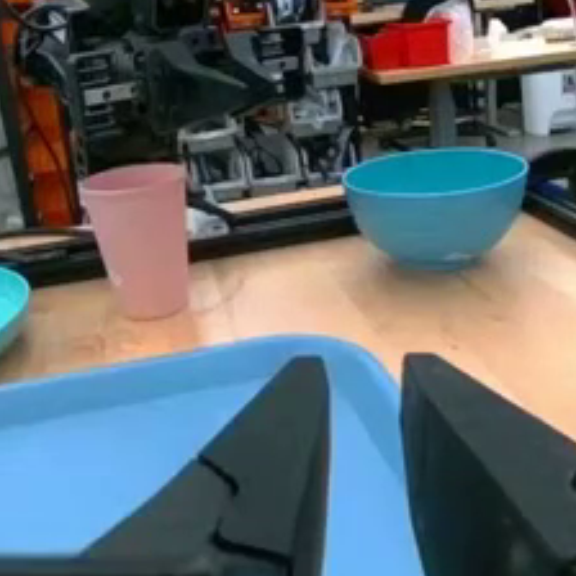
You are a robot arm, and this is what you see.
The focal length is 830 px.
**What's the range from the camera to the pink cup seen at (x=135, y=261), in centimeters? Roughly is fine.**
That's 65 cm.

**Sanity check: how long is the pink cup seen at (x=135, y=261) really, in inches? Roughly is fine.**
I'd guess 5 in.

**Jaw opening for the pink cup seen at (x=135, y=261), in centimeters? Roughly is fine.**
Close to 7 cm.

